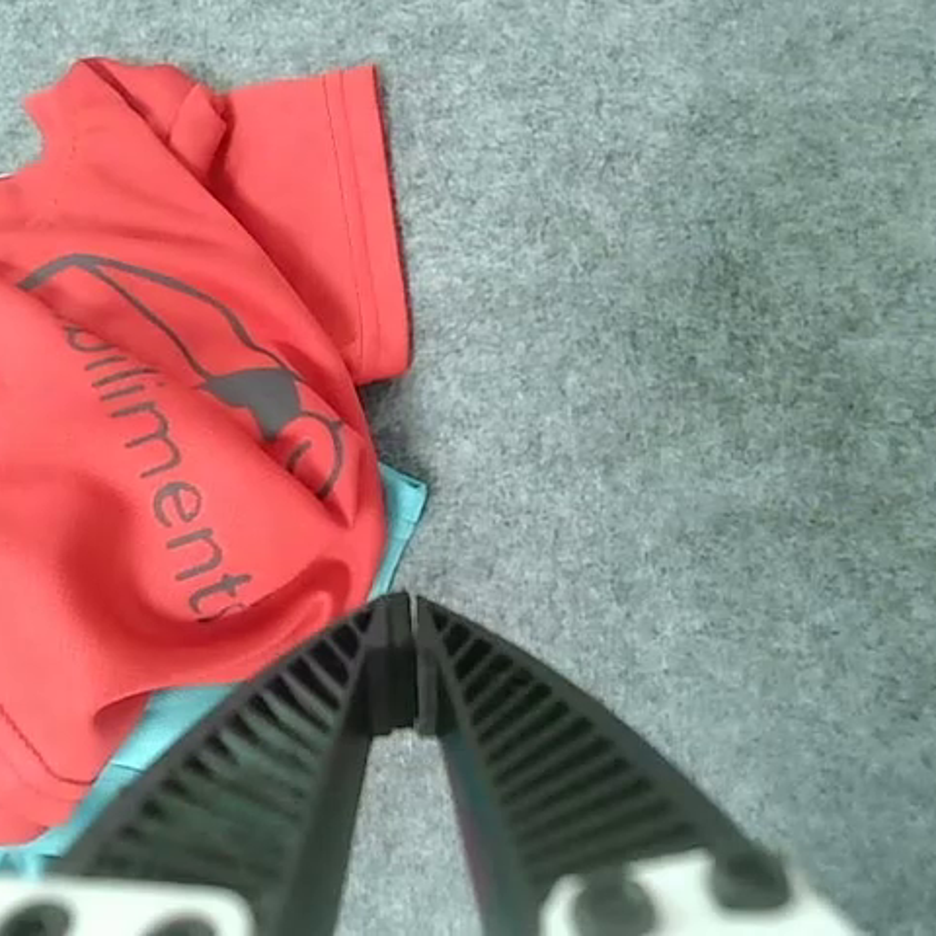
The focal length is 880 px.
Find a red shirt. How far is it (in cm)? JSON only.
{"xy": [78, 390], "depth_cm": 20.5}
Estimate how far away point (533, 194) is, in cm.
25.7
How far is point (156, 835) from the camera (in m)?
0.09
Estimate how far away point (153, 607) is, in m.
0.20
